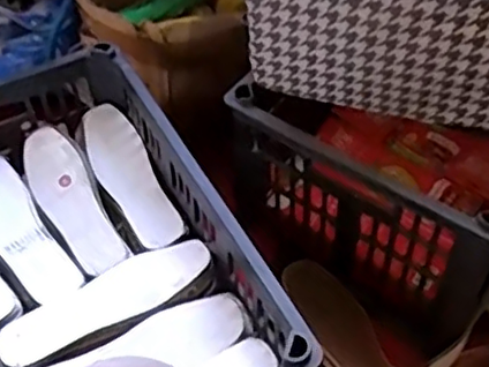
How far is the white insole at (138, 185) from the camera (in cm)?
83.3
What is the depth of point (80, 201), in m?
0.800
